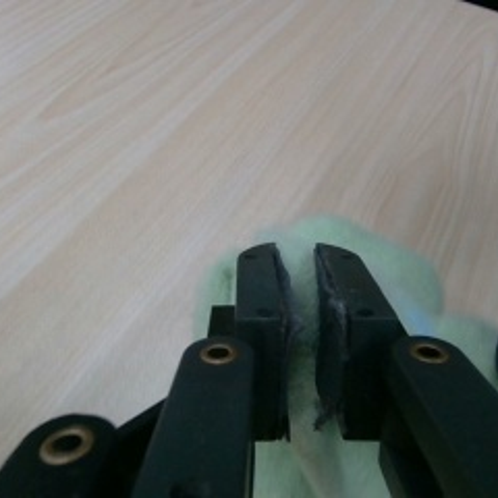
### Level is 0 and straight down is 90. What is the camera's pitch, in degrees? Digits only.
55

